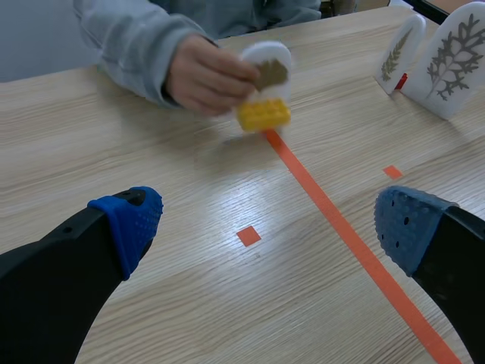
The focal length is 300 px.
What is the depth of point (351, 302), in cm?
29.2
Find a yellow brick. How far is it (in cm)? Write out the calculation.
Position in the image: (268, 114)
Opposite edges: (237, 119), (289, 112)
Size in pixels = √((289 - 237)² + (119 - 112)²) = 52 px
Actual size ≈ 6.9 cm
Distance = focal length × actual size / size in pixels = 300 × 6.9 / 52 = 39.8 cm
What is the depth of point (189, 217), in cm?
33.8
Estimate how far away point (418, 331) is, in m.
0.280
